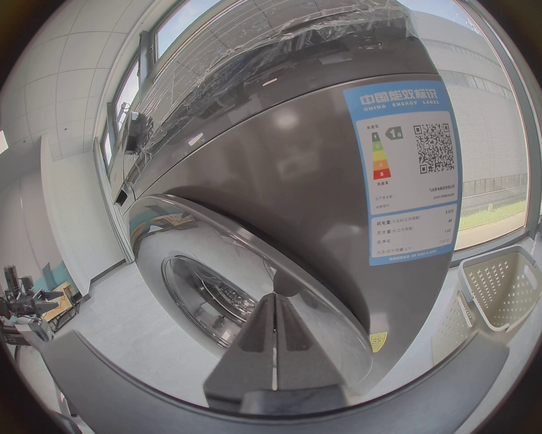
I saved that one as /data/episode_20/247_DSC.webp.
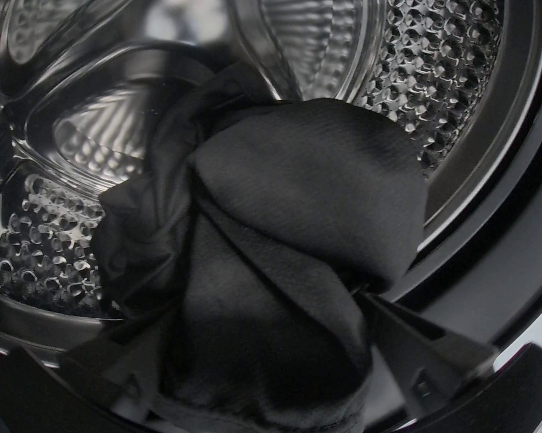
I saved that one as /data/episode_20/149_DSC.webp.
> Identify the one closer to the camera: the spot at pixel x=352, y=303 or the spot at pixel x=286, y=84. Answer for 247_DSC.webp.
the spot at pixel x=286, y=84
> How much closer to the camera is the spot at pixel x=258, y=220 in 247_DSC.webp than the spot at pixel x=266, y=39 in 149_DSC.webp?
3.4 cm
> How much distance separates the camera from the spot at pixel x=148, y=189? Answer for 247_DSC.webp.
15.7 cm
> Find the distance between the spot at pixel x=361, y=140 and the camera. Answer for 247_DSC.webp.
6.3 cm
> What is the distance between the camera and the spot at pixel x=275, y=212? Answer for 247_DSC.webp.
10.0 cm
